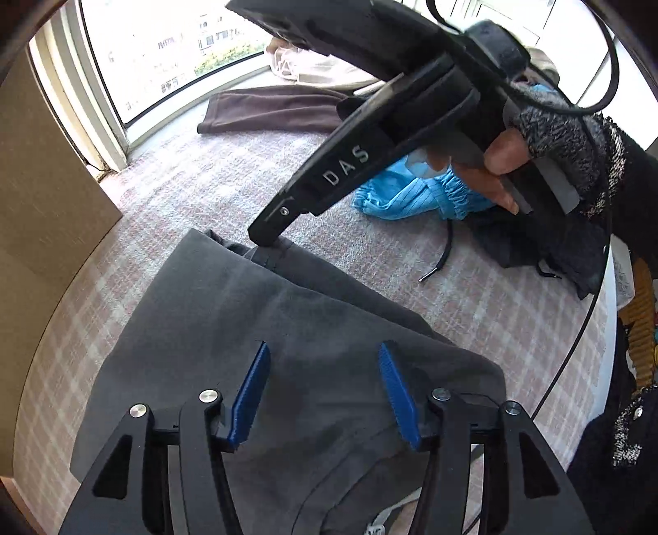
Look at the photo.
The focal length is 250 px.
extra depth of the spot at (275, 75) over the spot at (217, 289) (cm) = 12.9
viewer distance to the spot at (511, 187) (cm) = 9.1
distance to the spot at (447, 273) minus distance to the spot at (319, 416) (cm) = 6.0
